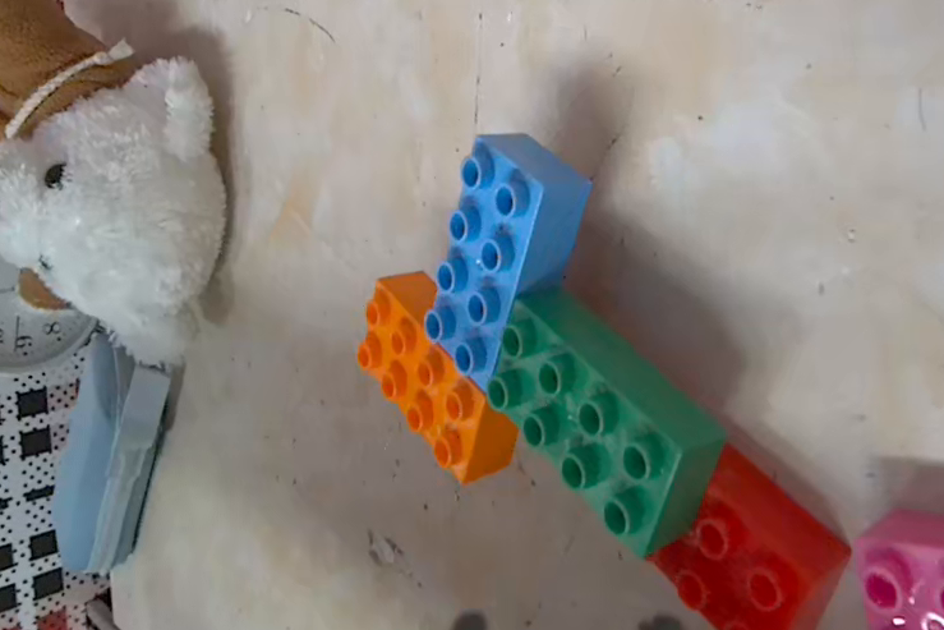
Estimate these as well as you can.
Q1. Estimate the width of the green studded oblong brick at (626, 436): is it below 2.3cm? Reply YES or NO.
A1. NO

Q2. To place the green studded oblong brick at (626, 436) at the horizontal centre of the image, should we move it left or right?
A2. left

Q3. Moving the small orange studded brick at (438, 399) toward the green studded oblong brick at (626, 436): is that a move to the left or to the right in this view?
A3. right

